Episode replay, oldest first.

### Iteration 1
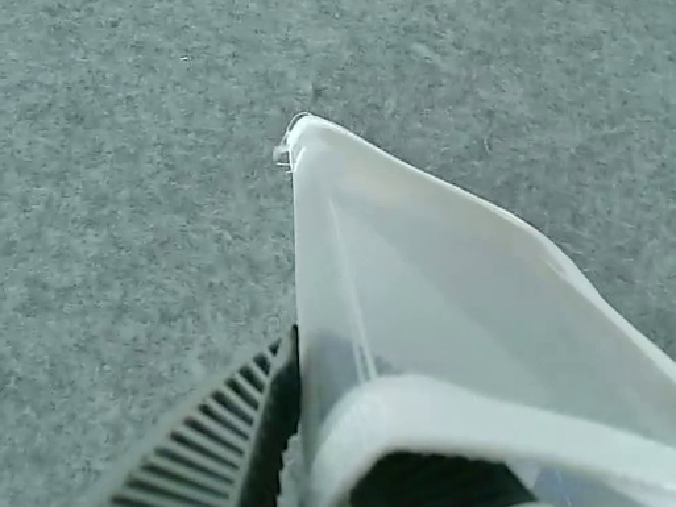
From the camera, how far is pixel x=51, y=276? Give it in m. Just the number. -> 0.295
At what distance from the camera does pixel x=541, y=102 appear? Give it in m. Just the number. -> 0.359
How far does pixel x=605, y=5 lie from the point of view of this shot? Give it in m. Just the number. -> 0.395
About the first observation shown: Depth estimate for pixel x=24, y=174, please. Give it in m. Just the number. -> 0.316

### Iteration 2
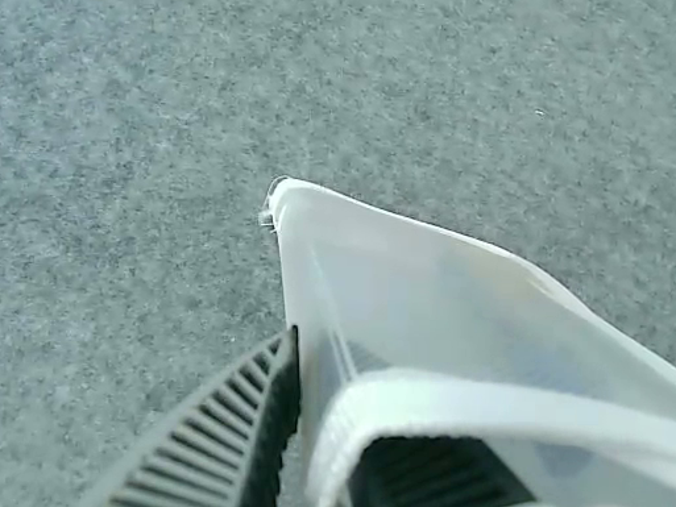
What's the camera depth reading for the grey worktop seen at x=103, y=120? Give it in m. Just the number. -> 0.302
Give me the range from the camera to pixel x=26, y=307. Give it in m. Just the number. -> 0.263
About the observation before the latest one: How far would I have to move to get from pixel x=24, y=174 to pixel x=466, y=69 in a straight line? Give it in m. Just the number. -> 0.254

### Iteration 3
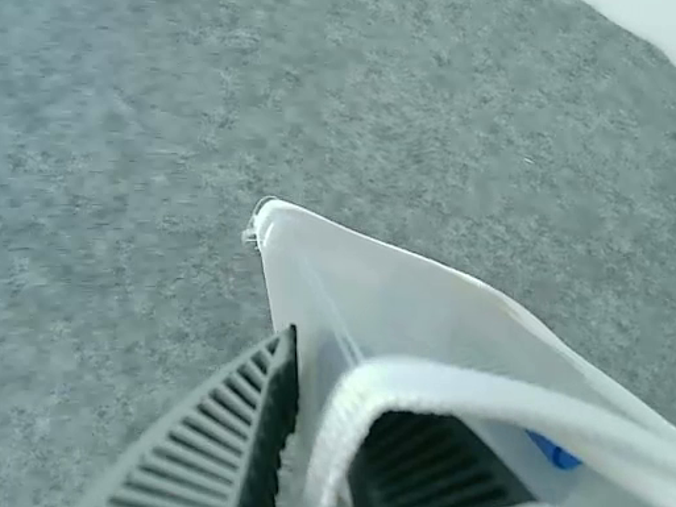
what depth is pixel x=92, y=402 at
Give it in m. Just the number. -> 0.253
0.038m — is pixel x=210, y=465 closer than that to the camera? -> no
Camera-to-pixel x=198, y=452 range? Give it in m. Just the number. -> 0.097

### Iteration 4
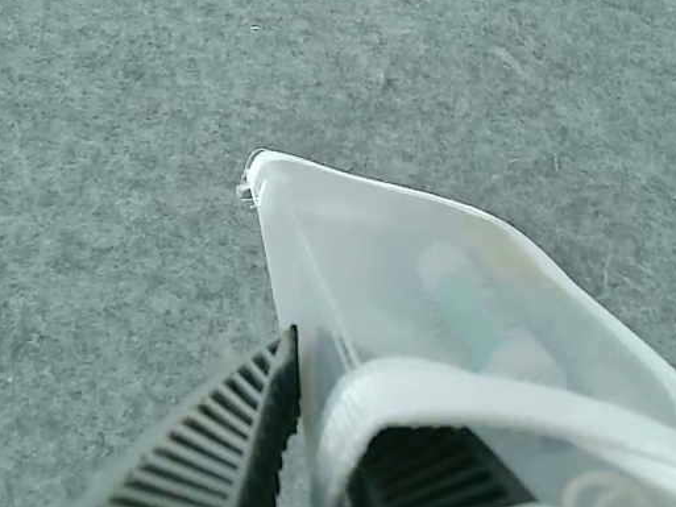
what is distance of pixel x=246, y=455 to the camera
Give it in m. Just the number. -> 0.096
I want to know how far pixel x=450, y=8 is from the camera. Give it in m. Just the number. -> 0.333

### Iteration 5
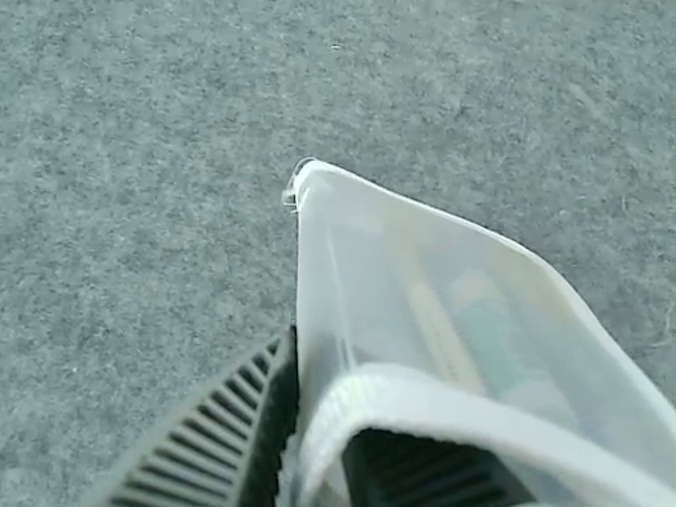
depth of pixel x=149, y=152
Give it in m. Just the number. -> 0.295
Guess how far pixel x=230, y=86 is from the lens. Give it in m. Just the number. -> 0.311

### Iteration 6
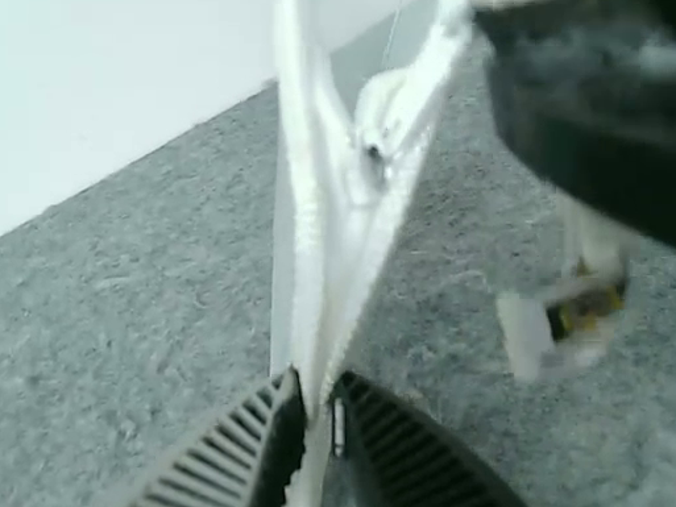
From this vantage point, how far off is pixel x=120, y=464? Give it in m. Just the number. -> 0.273
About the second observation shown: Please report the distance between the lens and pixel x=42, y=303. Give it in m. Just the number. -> 0.265
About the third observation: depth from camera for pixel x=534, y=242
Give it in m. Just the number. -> 0.326
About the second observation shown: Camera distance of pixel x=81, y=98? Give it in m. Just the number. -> 0.306
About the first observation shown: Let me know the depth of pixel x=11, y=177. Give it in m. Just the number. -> 0.315
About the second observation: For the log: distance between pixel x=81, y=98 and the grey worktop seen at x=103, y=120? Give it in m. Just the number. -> 0.016
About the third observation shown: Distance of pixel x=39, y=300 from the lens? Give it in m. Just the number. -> 0.269
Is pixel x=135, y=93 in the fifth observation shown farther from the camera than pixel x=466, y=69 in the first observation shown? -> no
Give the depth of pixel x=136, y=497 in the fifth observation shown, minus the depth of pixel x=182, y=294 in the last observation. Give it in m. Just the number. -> -0.236
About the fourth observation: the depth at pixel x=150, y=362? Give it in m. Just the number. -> 0.255
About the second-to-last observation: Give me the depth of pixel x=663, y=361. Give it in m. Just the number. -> 0.267
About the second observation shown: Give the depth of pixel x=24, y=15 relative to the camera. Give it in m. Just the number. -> 0.320
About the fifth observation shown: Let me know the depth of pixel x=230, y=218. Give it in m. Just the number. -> 0.284
